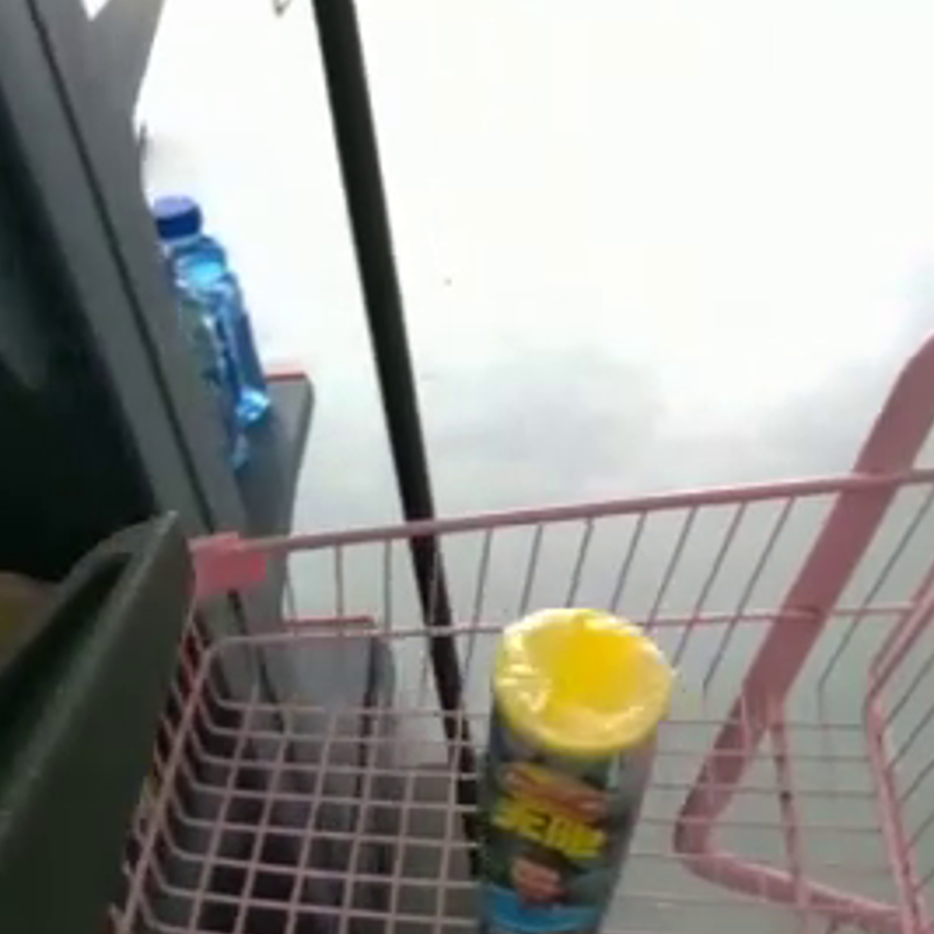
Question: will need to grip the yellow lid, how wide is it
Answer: 67 millimeters.

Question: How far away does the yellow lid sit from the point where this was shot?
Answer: 437 millimeters.

